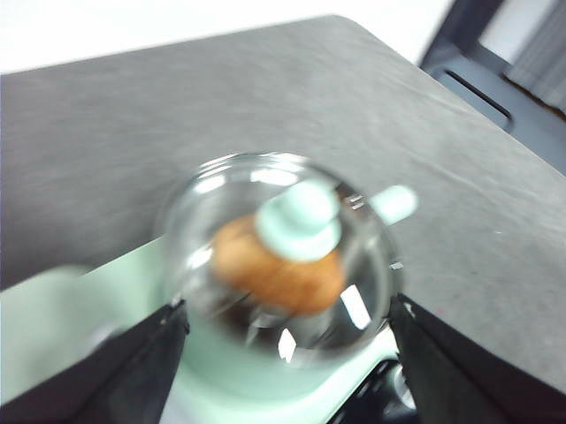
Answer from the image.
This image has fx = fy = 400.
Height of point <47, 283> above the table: 8.7 cm
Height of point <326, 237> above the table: 16.7 cm
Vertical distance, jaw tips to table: 23.6 cm
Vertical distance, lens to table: 34.4 cm
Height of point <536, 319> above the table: 0.0 cm
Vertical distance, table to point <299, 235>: 16.7 cm
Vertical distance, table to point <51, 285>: 8.7 cm
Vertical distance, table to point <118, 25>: 3.6 cm
